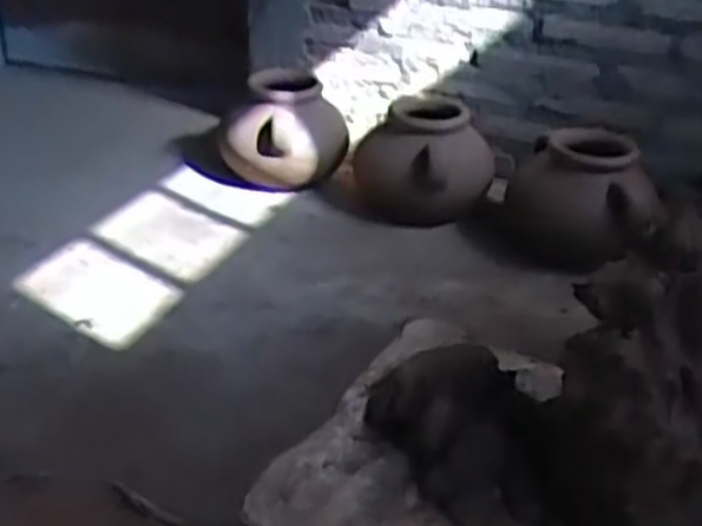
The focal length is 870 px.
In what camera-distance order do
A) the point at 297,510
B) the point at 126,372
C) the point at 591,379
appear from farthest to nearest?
the point at 126,372 > the point at 297,510 > the point at 591,379

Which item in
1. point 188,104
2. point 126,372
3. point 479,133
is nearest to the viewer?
point 126,372

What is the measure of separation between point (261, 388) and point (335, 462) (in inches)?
6.40

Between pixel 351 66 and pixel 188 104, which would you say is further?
pixel 188 104

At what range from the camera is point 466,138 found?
62.99 inches

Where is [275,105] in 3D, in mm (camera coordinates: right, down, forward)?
(-138, -287, 1584)

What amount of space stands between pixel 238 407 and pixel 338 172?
2.215 ft

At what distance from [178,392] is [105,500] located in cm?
23.5

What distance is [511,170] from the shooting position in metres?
1.68

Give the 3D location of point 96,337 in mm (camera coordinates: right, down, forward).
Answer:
(-380, 112, 1295)

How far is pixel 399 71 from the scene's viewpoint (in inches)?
65.00

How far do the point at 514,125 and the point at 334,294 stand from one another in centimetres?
53.2

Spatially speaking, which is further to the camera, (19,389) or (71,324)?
(71,324)

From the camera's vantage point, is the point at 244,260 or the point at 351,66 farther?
the point at 351,66

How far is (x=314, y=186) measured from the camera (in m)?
1.68

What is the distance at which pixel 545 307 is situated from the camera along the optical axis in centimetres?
143.4

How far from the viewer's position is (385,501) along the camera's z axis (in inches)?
40.90

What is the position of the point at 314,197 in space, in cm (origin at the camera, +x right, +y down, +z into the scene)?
(-7.0, -12.4, 165.0)

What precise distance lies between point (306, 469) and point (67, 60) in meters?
1.30

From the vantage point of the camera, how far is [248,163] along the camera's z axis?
1.64 meters

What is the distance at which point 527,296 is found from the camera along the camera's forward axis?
57.68 inches

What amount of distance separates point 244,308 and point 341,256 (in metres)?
0.24

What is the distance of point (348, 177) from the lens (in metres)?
1.70
